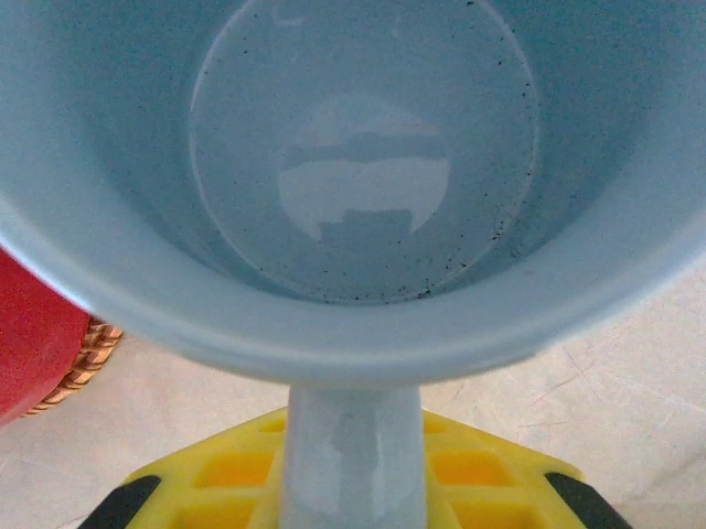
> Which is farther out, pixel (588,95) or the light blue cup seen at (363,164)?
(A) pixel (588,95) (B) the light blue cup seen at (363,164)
B
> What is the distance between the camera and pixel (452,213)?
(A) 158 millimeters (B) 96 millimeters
B
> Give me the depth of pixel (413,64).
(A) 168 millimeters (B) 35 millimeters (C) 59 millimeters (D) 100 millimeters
D
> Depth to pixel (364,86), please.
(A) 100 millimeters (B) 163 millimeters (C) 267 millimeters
A
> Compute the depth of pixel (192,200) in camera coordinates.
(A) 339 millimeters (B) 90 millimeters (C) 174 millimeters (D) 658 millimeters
B
